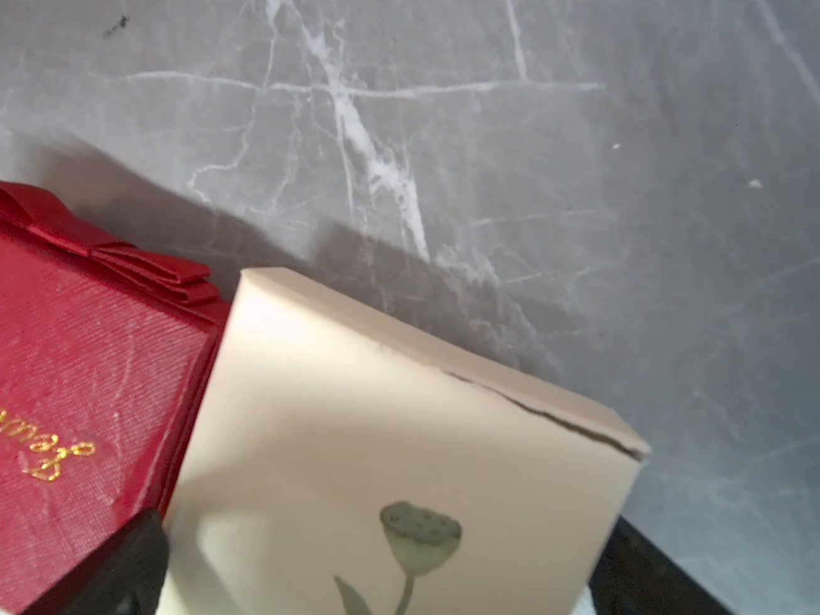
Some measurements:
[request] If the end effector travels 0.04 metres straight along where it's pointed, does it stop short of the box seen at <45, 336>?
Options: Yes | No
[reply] No
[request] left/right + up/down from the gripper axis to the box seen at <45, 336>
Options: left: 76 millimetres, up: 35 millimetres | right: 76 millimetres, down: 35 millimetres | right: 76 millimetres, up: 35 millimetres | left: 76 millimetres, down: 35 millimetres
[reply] left: 76 millimetres, up: 35 millimetres
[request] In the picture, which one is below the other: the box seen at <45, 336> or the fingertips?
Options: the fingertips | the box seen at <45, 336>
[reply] the fingertips
